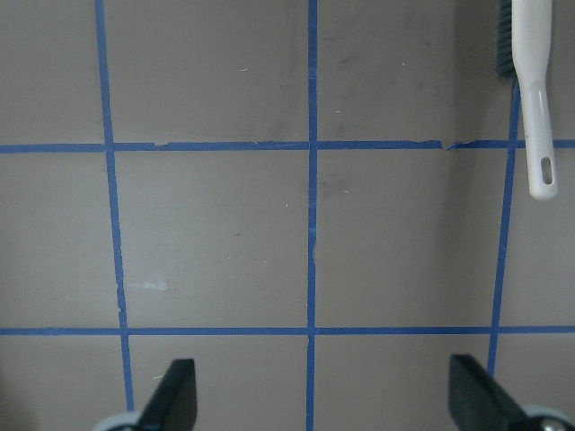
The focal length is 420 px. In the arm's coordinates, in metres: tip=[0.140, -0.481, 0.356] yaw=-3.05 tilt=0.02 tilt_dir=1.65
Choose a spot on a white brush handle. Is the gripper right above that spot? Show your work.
White brush handle: at (530, 13)
Where the gripper would land: (301, 228)
Error right in the image: about 0.234 m
Error up in the image: about 0.223 m
Image right, in the arm's axes = (cos(yaw), sin(yaw)) = (cos(-3.05), sin(-3.05)) = (-0.996, -0.091)
Image up, in the arm's axes = (-sin(yaw), cos(yaw)) = (0.091, -0.996)
Move = error right * image right + error up * image up = 0.234 * (-0.996, -0.091) + 0.223 * (0.091, -0.996) = (-0.213, -0.243) m
New position = tip + move = (0.140, -0.481) + (-0.213, -0.243) = (-0.073, -0.724) m
Distance to move = sqrt((-0.213)^2 + (-0.243)^2) = 0.323 m
Lined up (within 0.02 m)? 0.323 >= 0.02, so no
